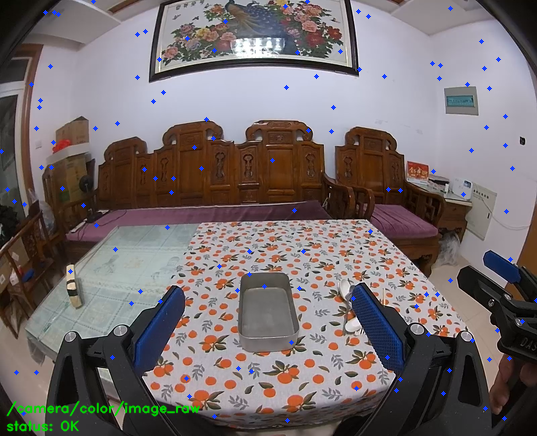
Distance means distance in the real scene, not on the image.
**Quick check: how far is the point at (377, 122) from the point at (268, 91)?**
about 0.969 metres

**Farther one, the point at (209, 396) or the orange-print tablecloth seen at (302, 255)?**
the orange-print tablecloth seen at (302, 255)

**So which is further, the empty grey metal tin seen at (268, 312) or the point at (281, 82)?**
the point at (281, 82)

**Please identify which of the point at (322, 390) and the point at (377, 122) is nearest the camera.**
the point at (322, 390)

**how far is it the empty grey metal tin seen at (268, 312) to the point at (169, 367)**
about 0.266 metres

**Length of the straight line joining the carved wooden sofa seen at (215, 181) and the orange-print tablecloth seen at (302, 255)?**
about 1.094 metres

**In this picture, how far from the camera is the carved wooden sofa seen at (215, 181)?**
about 1.551 metres

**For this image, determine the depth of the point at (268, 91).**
about 1.379 metres

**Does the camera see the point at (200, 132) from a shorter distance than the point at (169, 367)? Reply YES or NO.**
NO

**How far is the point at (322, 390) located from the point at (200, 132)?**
about 1.708 metres

